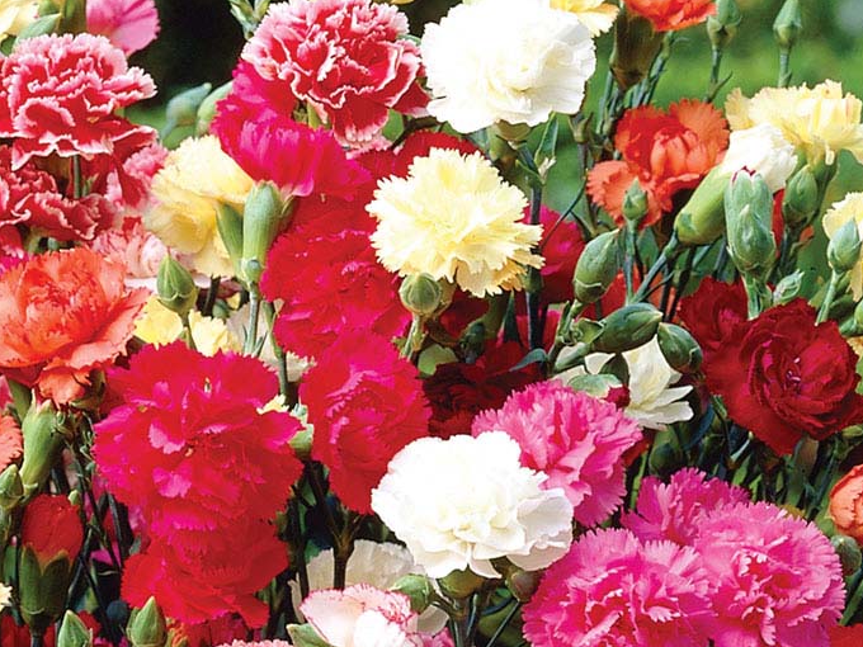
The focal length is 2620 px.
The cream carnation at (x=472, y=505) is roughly 4.8cm across.
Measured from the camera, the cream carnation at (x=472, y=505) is 64.2cm away.
